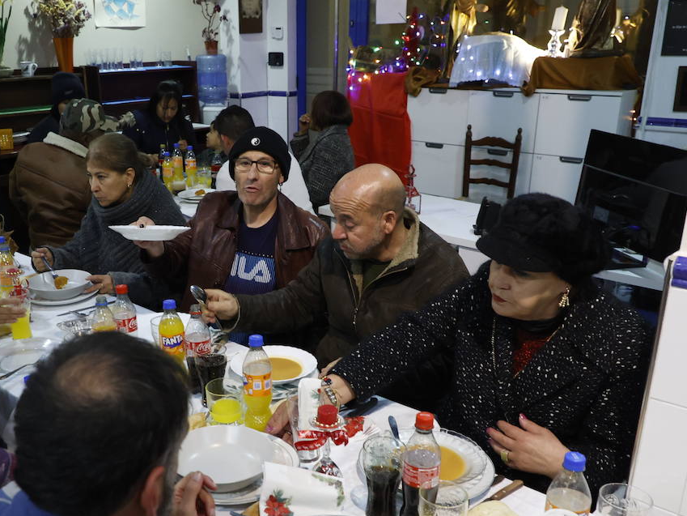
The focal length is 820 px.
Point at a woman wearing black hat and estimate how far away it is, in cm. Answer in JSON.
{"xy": [526, 350], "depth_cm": 180.8}
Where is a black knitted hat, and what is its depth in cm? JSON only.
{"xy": [547, 238], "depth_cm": 165.2}
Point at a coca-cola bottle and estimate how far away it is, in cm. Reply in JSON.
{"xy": [418, 472], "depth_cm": 137.1}
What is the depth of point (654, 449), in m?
1.60
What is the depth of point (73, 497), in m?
1.04
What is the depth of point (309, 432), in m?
1.65
